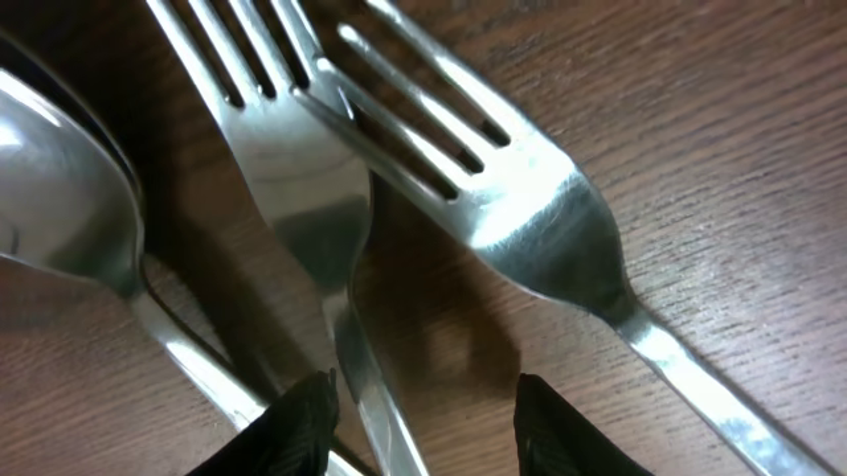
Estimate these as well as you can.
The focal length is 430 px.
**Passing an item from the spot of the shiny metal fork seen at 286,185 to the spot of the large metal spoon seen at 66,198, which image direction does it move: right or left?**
Left.

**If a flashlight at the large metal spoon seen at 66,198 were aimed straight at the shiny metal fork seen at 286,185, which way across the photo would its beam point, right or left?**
Right.

